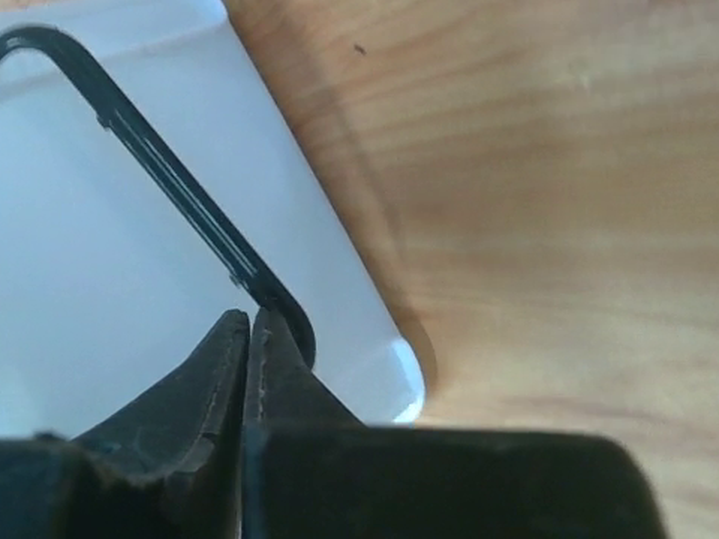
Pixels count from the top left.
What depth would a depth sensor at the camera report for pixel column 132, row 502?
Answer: 4.4 centimeters
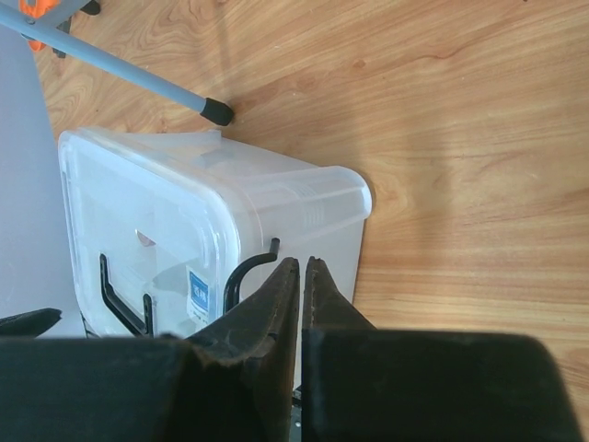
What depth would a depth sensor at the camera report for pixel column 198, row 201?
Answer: 18.5 centimeters
